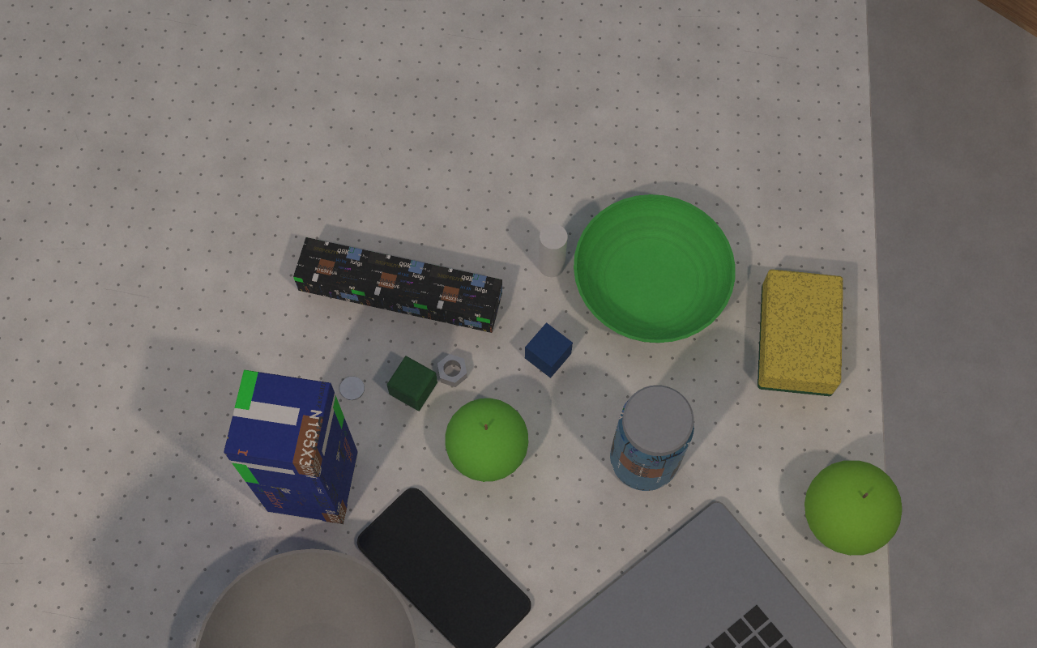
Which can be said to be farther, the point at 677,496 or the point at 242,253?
the point at 242,253

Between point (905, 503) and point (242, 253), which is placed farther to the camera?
point (905, 503)

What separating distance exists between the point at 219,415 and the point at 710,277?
487mm

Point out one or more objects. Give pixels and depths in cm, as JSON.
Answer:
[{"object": "box", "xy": [292, 445], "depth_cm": 102.4}, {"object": "block", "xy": [411, 383], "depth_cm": 122.4}]

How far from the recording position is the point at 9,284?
1293mm

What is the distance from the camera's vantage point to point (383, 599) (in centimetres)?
114.9

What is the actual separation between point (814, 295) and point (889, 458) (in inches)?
29.09

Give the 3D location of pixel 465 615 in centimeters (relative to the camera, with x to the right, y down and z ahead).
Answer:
(-4.7, 25.8, 117.3)

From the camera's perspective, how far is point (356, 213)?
1324mm

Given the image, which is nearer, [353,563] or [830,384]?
[353,563]

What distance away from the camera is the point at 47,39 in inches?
54.91

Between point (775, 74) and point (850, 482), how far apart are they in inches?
18.20

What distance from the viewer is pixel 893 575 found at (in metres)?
1.850

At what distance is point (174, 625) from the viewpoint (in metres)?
1.176

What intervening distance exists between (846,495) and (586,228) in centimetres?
35.0

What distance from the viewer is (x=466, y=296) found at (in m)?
1.253

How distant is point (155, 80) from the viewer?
4.519 ft

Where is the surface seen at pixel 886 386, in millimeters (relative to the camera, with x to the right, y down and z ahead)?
(542, 92, 1951)
